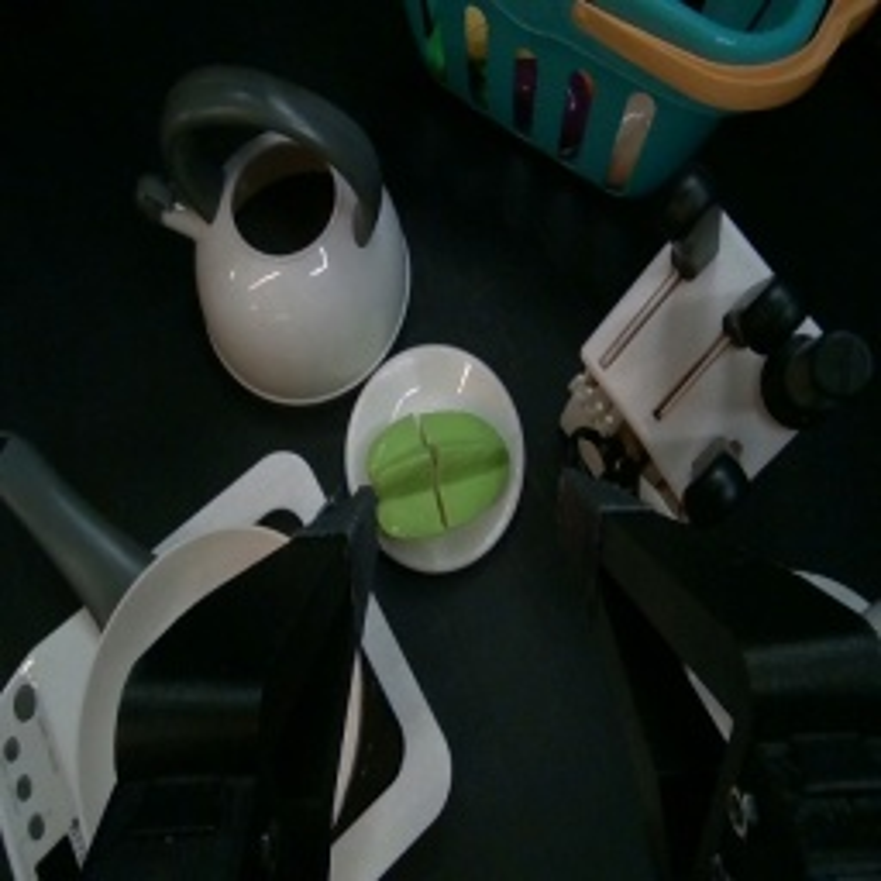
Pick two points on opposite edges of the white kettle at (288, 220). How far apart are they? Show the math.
True size ≈ 10.4 cm
Opposite edges: (197, 268), (380, 174)
Size in the image = √((380 - 197)² + (268 - 174)²) = 206 px
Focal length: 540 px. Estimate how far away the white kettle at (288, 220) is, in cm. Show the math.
Distance from the camera = focal length · true size / size in the image = 540 · 10.4 / 206 = 27.3 cm
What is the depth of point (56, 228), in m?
0.34
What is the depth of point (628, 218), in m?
0.35
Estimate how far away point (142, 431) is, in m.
0.30
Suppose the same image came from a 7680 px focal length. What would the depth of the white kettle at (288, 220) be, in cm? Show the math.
Distance from the camera = focal length · true size / size in the image = 7680 · 10.4 / 206 = 387.7 cm
